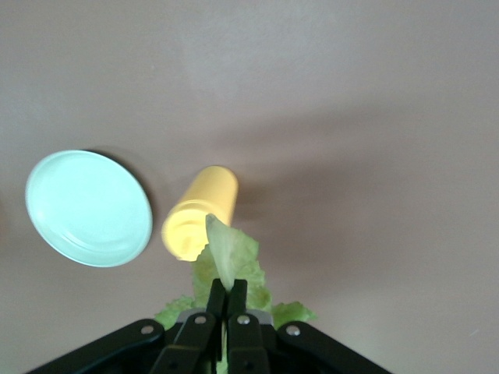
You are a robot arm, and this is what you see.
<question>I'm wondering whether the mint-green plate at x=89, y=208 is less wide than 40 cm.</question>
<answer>Yep.</answer>
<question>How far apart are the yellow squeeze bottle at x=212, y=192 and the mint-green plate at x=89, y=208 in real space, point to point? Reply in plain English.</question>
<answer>Straight line: 25.5 cm.</answer>
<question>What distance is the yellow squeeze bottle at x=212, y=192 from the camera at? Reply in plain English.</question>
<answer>35.9 cm or so.</answer>
